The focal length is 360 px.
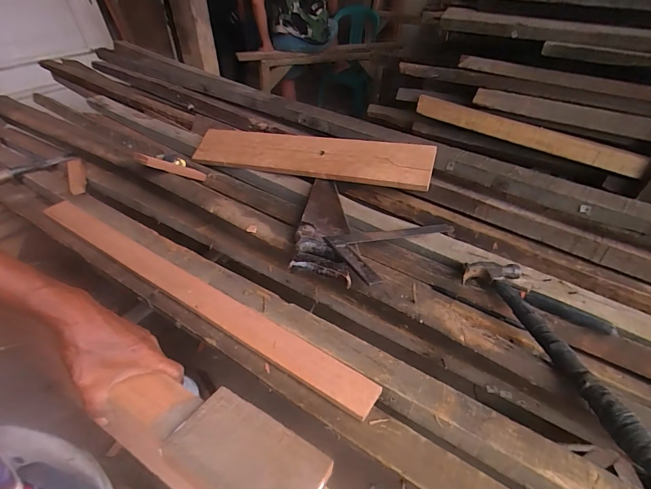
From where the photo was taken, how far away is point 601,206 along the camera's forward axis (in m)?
0.58

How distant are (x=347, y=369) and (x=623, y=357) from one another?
35.8 centimetres

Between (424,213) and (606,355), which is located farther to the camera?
(424,213)

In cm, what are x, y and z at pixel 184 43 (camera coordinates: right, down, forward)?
(-49.8, -71.0, 126.4)

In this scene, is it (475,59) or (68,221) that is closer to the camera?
(68,221)

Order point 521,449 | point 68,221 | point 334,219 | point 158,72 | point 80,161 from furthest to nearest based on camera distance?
1. point 158,72
2. point 80,161
3. point 68,221
4. point 334,219
5. point 521,449

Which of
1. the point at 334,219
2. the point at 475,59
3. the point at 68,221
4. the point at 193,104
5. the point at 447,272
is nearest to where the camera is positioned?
the point at 447,272

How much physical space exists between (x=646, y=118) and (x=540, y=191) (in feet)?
1.62

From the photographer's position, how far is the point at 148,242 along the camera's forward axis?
71.0 centimetres

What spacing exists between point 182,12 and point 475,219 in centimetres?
113.5

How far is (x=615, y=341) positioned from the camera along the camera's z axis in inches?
18.49

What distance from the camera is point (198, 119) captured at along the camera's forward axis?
1028 mm

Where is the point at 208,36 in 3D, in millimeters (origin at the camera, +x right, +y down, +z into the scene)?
(-418, -742, 1280)

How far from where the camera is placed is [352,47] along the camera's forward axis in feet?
6.84

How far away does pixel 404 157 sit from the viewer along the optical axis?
74.6cm

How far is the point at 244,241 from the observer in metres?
0.72

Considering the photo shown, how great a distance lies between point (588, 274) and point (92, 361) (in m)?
0.72

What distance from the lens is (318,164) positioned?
79.9cm

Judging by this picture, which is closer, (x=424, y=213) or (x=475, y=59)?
(x=424, y=213)

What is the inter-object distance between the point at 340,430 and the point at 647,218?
0.57 m

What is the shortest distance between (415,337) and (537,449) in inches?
7.81

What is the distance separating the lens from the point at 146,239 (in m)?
0.72

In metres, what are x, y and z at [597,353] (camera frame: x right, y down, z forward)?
(0.362, 0.145, 0.478)
